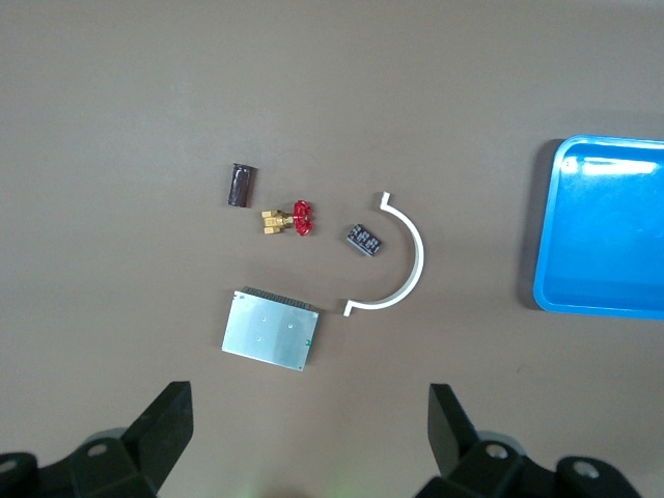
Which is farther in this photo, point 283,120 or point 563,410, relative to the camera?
point 563,410

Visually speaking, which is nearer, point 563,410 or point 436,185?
point 436,185

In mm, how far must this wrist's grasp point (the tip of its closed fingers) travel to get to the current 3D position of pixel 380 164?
489

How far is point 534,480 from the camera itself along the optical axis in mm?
100

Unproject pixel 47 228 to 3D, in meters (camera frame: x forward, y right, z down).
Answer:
(0.622, -0.449, -0.039)

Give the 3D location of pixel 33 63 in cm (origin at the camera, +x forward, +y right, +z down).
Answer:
(58.3, -44.0, -27.7)

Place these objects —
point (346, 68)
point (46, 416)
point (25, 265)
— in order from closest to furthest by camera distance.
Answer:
point (346, 68), point (25, 265), point (46, 416)

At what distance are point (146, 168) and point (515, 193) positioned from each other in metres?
0.562

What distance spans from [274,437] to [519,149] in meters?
0.605

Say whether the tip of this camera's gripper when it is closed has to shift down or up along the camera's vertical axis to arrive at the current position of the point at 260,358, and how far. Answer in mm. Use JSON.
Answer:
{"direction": "down", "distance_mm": 99}

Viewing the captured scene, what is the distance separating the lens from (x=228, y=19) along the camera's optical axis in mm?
573

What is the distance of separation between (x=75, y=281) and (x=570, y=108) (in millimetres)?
806

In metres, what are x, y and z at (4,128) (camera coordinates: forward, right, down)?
(0.597, -0.495, -0.188)

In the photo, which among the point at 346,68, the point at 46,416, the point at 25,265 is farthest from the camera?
the point at 46,416

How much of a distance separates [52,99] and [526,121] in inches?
27.74

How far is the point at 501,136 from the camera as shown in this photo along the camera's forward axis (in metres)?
0.597

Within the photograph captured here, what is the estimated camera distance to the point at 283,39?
577 millimetres

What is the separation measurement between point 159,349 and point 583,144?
0.719 metres

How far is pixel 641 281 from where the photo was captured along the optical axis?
62.7cm

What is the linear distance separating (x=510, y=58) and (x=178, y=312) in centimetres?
63.5

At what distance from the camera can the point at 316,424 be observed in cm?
67.2

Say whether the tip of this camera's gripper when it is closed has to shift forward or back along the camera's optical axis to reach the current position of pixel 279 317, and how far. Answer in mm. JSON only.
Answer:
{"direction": "forward", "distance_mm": 442}

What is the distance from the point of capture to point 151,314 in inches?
25.35

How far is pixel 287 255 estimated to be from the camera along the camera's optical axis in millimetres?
629

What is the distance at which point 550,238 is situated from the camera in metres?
0.615

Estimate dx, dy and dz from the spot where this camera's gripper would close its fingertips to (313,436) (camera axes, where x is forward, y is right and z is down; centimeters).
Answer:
(51.1, -2.6, 24.6)

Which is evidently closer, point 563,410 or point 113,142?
point 113,142
